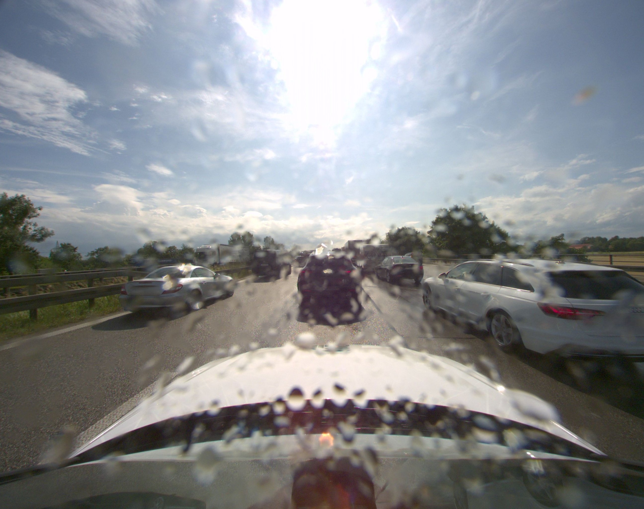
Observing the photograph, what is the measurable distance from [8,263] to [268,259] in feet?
88.7

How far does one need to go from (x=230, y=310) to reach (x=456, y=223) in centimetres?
3642

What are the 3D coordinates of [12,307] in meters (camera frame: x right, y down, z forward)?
(-6.68, 1.14, 5.13)

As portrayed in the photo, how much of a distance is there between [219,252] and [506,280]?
4000 centimetres

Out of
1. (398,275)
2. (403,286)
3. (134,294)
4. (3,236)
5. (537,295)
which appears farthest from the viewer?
(3,236)

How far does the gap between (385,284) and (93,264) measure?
79618mm

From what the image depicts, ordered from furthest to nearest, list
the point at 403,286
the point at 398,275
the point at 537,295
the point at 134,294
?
the point at 398,275
the point at 403,286
the point at 134,294
the point at 537,295

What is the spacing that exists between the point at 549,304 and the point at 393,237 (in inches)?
2499

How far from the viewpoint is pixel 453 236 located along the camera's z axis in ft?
124

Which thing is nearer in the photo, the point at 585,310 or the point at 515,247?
the point at 585,310

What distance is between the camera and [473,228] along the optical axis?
3410cm

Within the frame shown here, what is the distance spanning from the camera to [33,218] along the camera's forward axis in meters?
24.8

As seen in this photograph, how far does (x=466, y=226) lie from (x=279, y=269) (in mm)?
30454

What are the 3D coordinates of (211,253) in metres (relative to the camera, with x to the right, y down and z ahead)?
(-18.49, 0.03, 38.80)

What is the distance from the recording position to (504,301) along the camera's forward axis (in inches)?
146

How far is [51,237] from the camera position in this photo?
25.3 m

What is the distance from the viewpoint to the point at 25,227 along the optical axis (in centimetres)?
2406

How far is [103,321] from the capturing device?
235 inches

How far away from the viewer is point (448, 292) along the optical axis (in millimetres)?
5398

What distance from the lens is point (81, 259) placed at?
195 ft

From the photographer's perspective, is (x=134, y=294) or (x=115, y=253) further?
(x=115, y=253)

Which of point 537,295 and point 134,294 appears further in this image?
point 134,294

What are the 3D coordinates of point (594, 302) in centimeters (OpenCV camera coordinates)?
(318, 58, 285)
